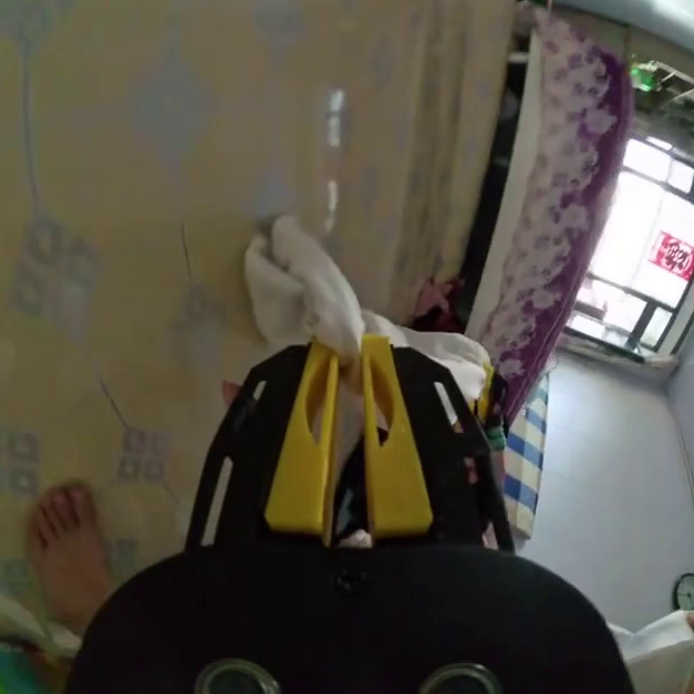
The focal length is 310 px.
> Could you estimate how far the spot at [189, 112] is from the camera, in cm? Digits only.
22.2
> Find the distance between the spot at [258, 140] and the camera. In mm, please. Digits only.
305
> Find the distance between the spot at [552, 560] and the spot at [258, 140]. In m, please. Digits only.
2.828
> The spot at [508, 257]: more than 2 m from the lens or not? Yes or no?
no
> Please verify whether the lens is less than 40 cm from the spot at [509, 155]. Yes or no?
no
